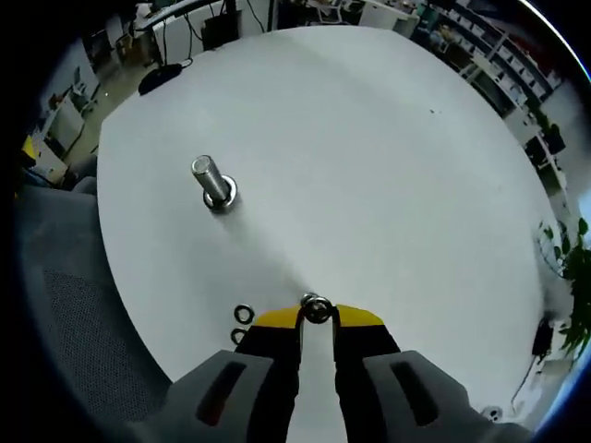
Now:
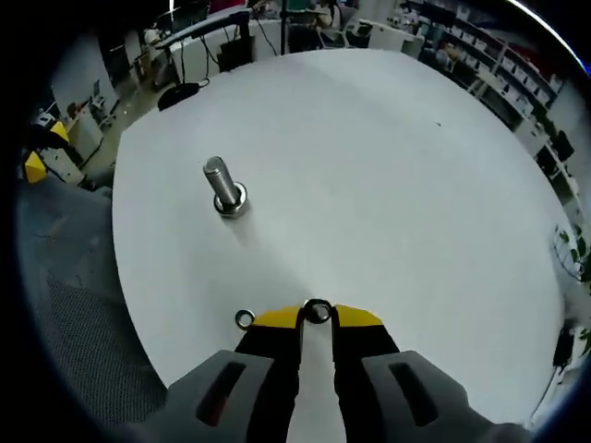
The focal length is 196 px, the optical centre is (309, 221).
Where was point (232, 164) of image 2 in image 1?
[219, 156]
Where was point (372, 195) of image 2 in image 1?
[364, 186]
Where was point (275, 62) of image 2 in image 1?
[263, 39]
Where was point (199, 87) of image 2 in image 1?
[182, 67]
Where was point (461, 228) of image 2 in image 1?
[449, 220]
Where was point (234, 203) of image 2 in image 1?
[224, 199]
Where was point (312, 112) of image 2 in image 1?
[302, 95]
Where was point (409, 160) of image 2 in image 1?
[401, 149]
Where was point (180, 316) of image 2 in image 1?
[179, 315]
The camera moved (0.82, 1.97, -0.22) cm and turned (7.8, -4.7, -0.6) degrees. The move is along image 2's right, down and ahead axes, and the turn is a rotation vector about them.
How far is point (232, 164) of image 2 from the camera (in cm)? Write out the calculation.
Same point in image 1: (219, 156)
Lens distortion: too large to triangulate
Estimated depth ≈ 22.5 cm
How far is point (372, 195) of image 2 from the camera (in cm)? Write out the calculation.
Same point in image 1: (364, 186)
Lens distortion: small
Corrected for the turn = (364, 186) rotated by (-7.8, 4.7, 0.6) degrees = (381, 213)
Disparity in y = 213 − 195 = 18 px
Pixels from centre = 213 − 221 = -8 px
Depth = (focal length × move down − pixels from centre × move ahead) / disparity = (196 × 1.97 − (-8) × (-0.22)) / 18 = (386.12 − 1.76) / 18 = 384.36 / 18 = 21.4 cm
